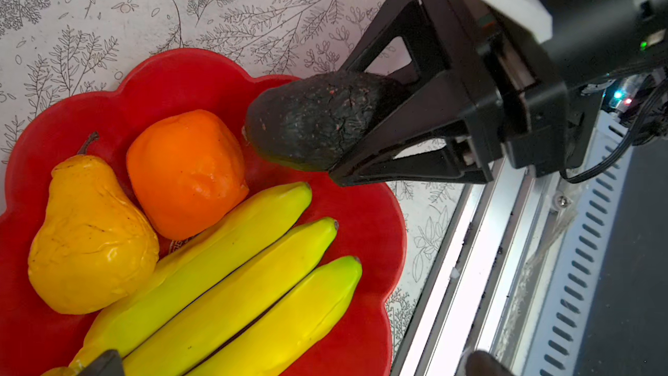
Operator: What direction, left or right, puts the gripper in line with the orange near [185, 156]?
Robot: left
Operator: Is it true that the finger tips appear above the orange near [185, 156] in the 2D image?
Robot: no
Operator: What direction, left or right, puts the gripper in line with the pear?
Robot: left
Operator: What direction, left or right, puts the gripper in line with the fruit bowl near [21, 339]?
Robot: left
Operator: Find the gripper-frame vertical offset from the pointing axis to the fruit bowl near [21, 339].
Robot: 3.3 in down
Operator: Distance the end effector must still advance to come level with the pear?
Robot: 3.5 in
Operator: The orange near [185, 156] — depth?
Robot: 8.3 in
